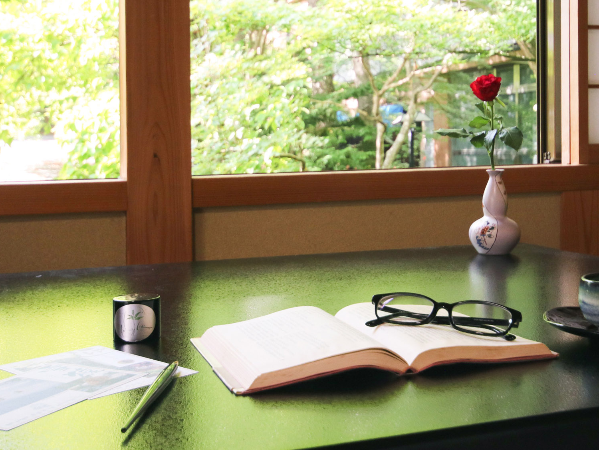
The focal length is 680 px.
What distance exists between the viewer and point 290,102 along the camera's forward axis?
3201mm

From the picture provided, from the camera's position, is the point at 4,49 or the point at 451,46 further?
the point at 451,46

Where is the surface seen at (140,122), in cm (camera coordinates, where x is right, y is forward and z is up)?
(-51, 219, 33)

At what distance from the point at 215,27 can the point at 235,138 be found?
54cm

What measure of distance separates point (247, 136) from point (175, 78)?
957 mm

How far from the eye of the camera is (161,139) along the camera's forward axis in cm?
222

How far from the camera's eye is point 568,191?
2.74 meters

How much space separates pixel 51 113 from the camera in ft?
8.97

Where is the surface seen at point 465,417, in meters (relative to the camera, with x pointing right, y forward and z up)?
(0.15, 0.63, -0.18)

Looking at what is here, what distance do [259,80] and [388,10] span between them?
28.6 inches

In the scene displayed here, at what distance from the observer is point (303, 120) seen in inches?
126

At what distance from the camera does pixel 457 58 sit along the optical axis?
10.9ft

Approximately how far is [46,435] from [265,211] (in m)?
1.83

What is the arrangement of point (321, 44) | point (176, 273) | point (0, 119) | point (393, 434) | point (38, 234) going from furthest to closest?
point (321, 44)
point (0, 119)
point (38, 234)
point (176, 273)
point (393, 434)

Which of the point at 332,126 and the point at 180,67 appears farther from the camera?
the point at 332,126

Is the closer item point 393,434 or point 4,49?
point 393,434

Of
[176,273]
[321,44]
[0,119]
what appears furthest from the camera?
[321,44]

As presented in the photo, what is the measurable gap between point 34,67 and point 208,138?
76cm

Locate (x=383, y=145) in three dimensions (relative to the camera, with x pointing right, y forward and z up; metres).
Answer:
(0.40, 3.22, 0.38)

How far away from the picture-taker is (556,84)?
2905 millimetres

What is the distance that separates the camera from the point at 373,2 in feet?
10.9

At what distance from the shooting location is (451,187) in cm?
260

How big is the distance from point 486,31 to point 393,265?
7.04 ft
